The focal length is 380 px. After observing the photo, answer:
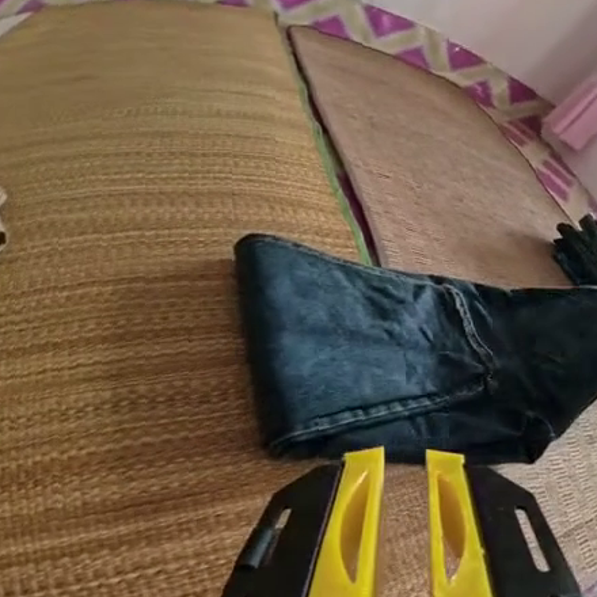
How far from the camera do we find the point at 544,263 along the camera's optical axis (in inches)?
31.19

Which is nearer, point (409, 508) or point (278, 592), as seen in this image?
point (278, 592)

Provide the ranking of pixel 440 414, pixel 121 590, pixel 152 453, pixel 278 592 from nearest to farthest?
pixel 278 592
pixel 121 590
pixel 152 453
pixel 440 414

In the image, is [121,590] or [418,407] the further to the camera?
[418,407]

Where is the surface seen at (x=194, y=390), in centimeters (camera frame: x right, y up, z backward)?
(-9.2, -7.3, -33.0)

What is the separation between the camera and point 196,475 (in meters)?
0.28

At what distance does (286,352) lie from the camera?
1.183 ft

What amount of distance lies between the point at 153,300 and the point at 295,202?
0.25 metres

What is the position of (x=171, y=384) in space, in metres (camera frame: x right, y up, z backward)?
(-0.112, -0.067, -0.329)

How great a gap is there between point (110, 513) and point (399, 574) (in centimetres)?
24.7

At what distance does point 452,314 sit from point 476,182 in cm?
59.9

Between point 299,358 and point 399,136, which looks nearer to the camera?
point 299,358

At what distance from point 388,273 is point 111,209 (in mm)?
354

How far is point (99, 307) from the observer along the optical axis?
362mm

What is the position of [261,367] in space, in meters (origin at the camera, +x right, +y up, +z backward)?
(-0.034, -0.060, -0.349)

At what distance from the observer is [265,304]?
0.39 metres

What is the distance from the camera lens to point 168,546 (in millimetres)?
240

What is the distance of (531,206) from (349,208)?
727mm

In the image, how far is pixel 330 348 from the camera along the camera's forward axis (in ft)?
1.25

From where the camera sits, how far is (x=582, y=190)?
1566mm

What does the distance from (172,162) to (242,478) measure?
0.45 meters

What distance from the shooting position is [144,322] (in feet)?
1.19

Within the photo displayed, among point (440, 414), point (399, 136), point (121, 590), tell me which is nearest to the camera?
point (121, 590)
